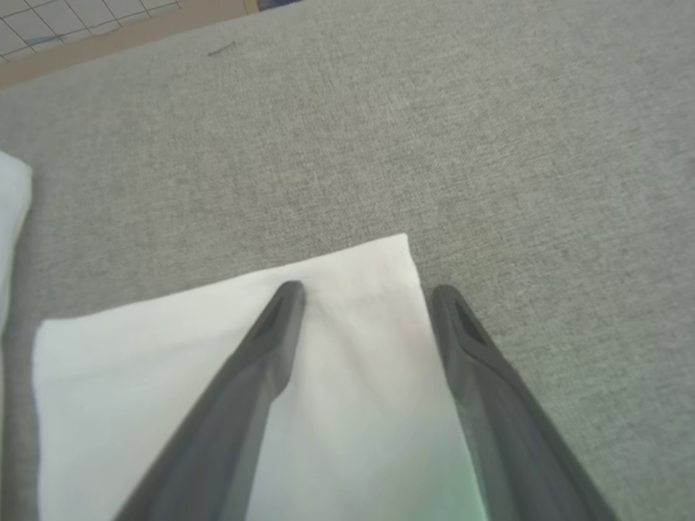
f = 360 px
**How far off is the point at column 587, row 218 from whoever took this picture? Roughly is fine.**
4 inches

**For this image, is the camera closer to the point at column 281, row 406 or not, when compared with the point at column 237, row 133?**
Yep

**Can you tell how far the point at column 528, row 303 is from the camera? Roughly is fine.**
4 inches

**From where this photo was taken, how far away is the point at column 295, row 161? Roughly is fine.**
5 inches

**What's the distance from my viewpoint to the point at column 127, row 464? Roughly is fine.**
4 inches

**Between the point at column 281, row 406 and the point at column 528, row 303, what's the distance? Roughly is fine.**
3 inches

